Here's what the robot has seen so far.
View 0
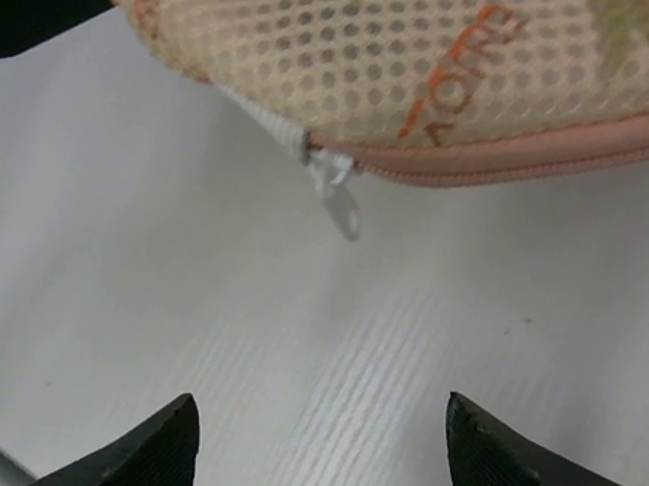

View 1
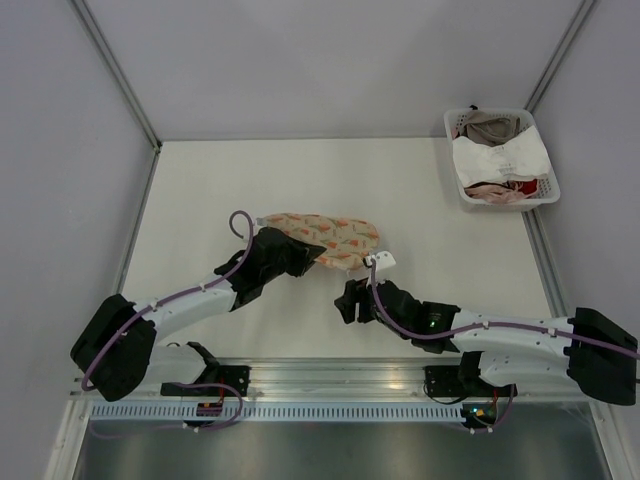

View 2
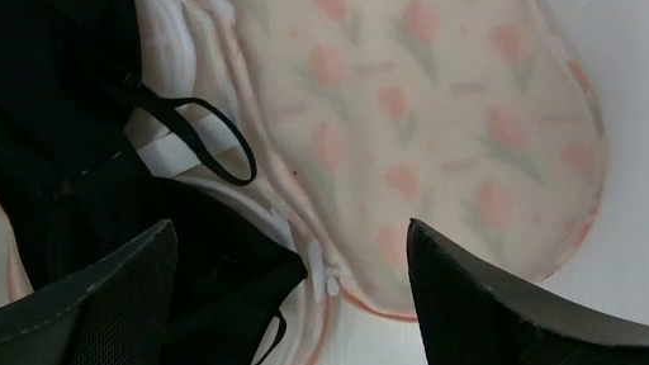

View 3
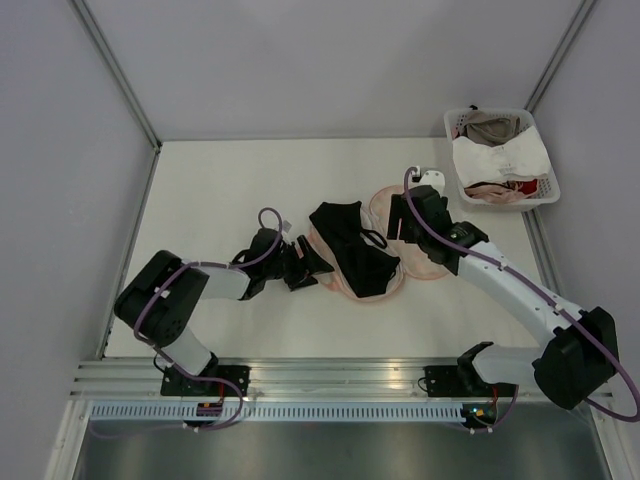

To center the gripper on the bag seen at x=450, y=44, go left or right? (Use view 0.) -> Right.
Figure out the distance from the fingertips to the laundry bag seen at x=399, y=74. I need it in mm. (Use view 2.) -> Around 186 millimetres.
